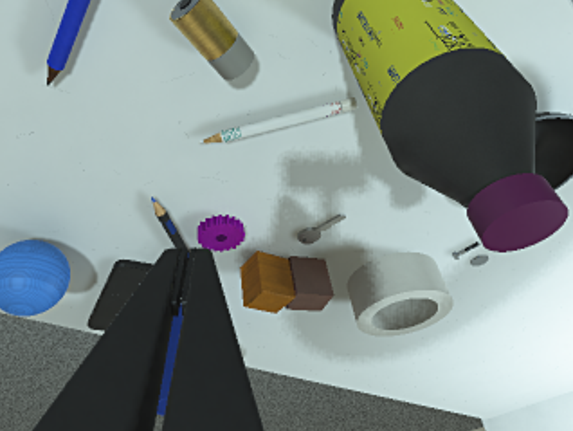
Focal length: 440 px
Given the gripper's current pointing direction, how far ahead of the fingertips is the pencil @ (168, 226)?
23.7 centimeters
Given the gripper's current pointing direction, how far ahead of the fingertips is the gear @ (220, 233)?
24.5 centimeters
Given the gripper's current pointing direction, how far ahead of the fingertips is the ball @ (27, 278)?
18.7 centimeters
